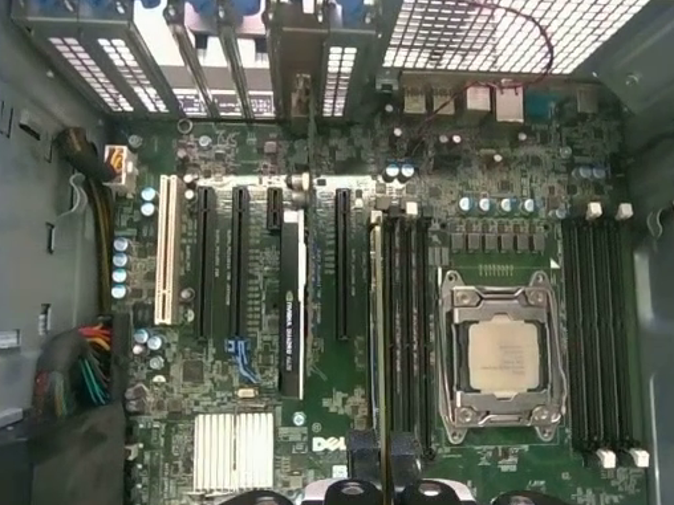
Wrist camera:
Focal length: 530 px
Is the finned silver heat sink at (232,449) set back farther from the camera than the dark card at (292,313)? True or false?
True.
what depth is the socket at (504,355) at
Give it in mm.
311 millimeters.
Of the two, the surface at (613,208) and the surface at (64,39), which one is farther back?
The surface at (613,208).
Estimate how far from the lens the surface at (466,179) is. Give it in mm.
331 millimeters.
